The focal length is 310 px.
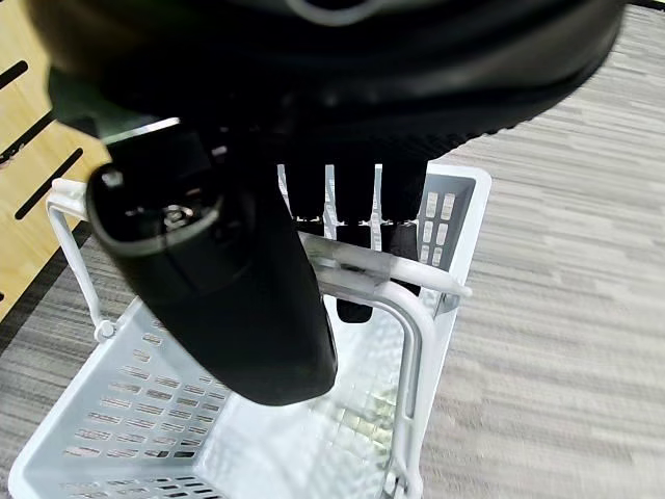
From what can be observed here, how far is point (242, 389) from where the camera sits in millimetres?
90

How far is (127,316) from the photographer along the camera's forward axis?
26.4 cm

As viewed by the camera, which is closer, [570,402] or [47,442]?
[47,442]

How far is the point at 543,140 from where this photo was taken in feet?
3.547

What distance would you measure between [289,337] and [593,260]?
988mm

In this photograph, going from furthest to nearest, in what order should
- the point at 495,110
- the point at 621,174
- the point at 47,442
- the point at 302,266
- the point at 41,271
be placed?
the point at 621,174, the point at 41,271, the point at 47,442, the point at 302,266, the point at 495,110

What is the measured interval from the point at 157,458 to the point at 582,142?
4.678 feet

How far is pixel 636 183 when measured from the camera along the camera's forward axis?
3.179 ft

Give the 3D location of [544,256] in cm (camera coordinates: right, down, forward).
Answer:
(54.7, -0.9, 80.1)

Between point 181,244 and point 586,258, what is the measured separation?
1.010 meters

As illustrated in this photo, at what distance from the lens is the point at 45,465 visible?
21.8 centimetres

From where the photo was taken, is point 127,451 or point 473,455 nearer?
point 127,451

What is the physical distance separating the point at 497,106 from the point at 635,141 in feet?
5.007

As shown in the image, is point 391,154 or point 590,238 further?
point 590,238

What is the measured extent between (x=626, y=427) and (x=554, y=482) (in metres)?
0.188

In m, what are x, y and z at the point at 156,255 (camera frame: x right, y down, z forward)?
(-0.030, -0.001, 0.053)

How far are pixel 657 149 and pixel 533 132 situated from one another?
0.426 meters

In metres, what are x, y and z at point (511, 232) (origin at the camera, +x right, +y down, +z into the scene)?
(0.488, -0.074, 0.847)

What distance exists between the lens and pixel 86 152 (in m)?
0.722

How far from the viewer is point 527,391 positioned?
60.9cm

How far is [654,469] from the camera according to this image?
0.530 m

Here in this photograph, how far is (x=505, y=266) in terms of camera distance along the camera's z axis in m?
0.782

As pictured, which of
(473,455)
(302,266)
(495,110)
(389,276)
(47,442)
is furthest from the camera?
(473,455)
